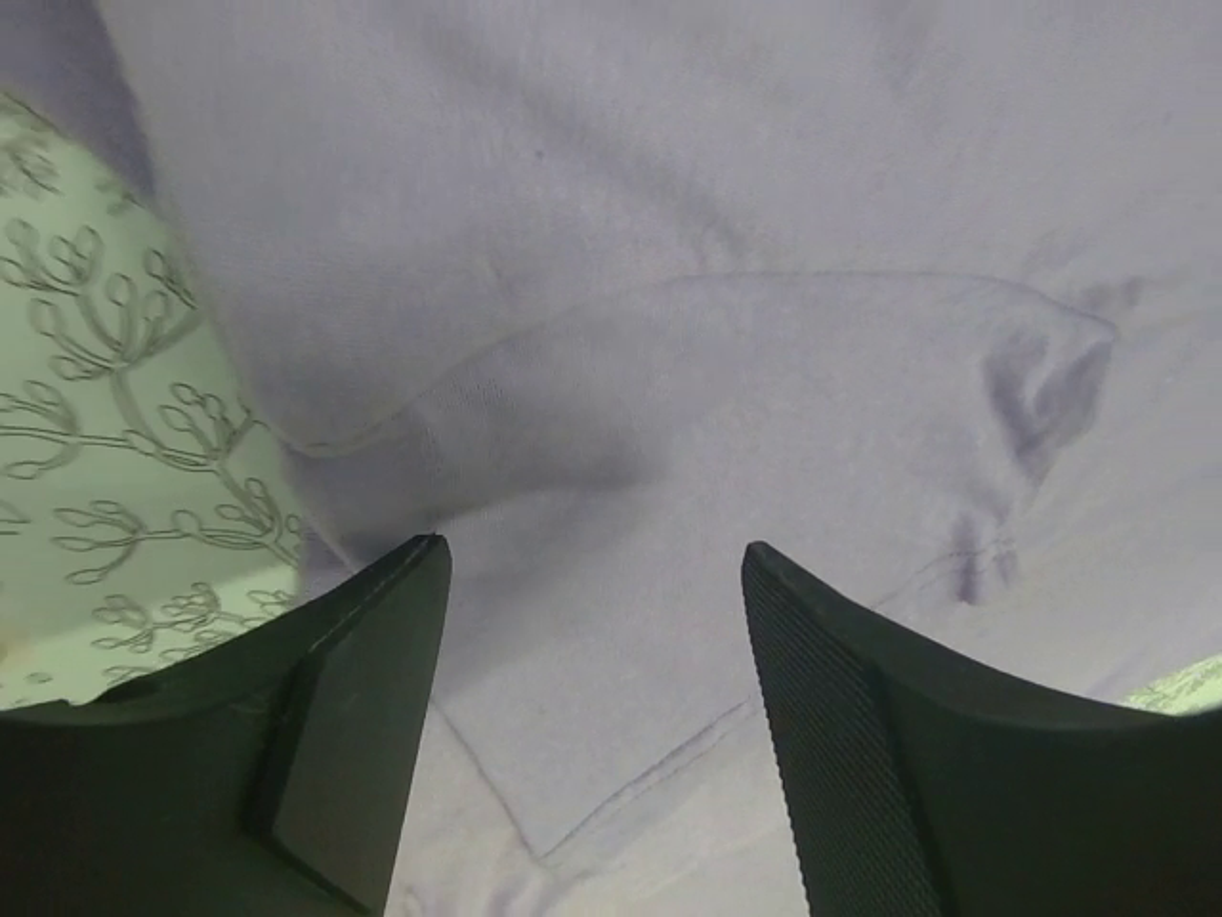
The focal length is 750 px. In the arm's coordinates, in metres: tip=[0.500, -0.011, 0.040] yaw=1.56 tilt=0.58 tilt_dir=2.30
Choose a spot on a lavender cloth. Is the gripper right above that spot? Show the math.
Lavender cloth: at (592, 287)
Where the gripper would land: (543, 498)
Offset right in the picture ≈ 0.011 m
Offset up in the picture ≈ 0.047 m
Picture right, in the arm's axes = (cos(yaw), sin(yaw)) = (cos(1.56), sin(1.56)) = (0.011, 1.000)
Picture up, in the arm's axes = (-sin(yaw), cos(yaw)) = (-1.000, 0.011)
Move = offset right * picture right + offset up * picture up = 0.011 * (0.011, 1.000) + 0.047 * (-1.000, 0.011) = (-0.047, 0.012) m
Target = tip + move = (0.500, -0.011) + (-0.047, 0.012) = (0.453, 0.001) m
Length of the move = sqrt((-0.047)^2 + 0.012^2) = 0.049 m
Lined up (within 0.02 m)? 0.049 >= 0.02, so no
